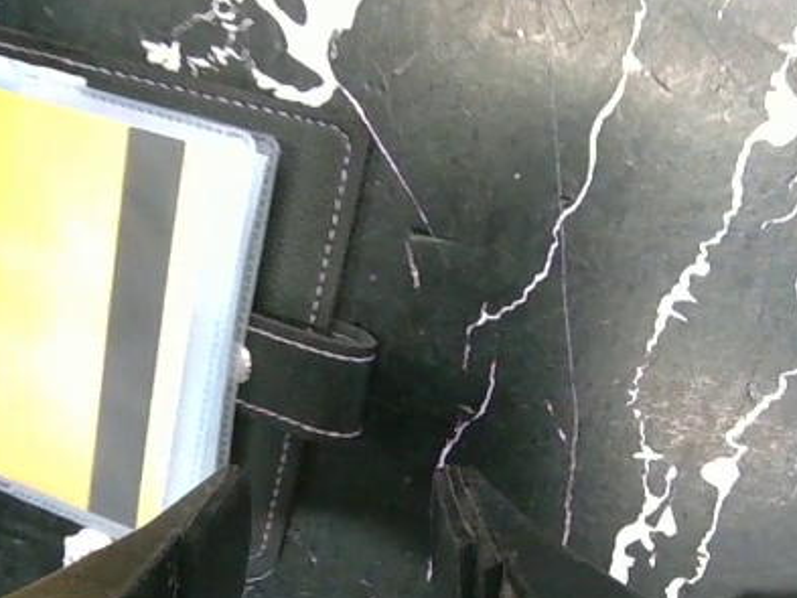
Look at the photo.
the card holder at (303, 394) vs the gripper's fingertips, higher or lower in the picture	higher
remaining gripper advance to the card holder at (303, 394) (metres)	0.023
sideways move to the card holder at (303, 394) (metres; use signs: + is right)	-0.008
